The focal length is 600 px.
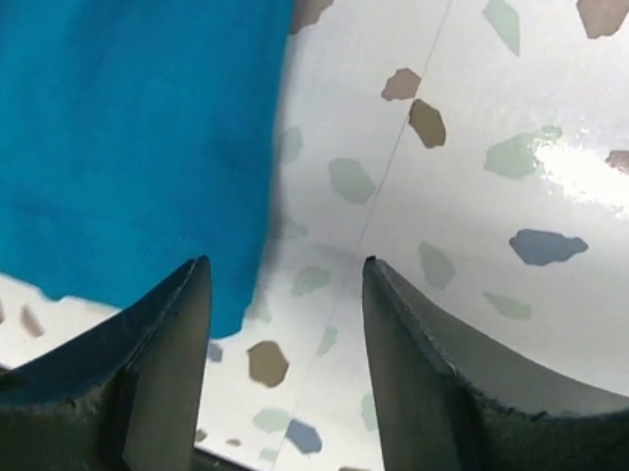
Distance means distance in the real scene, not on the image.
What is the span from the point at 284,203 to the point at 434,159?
4.6 centimetres

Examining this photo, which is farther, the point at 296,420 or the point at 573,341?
the point at 296,420

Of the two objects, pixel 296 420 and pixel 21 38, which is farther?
pixel 296 420

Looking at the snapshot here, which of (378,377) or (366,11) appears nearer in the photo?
(378,377)

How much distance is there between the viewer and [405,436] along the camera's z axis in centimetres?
10.0

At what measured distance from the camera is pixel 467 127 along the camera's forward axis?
0.158 m

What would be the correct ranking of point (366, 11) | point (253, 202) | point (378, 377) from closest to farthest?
point (378, 377) → point (366, 11) → point (253, 202)

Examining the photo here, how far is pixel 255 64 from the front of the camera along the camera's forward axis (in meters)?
0.157

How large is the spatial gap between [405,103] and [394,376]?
3.08 inches

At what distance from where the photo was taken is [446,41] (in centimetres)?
14.9

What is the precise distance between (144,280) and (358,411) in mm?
84

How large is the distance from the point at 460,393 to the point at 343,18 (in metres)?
0.110

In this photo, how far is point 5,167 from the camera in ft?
0.604

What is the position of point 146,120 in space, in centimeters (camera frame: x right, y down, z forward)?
(-4.9, -3.4, 17.0)

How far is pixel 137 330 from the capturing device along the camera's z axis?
9.6 centimetres

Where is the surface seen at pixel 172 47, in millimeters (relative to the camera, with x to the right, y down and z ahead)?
(-39, -52, 160)

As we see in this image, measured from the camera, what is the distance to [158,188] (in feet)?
0.587

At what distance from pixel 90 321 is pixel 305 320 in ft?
0.264

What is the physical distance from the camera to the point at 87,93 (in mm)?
170

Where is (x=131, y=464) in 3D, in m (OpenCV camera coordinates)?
(-0.024, 0.030, 0.078)

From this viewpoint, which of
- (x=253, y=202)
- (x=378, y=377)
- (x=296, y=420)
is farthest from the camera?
(x=296, y=420)

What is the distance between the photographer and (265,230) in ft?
0.589
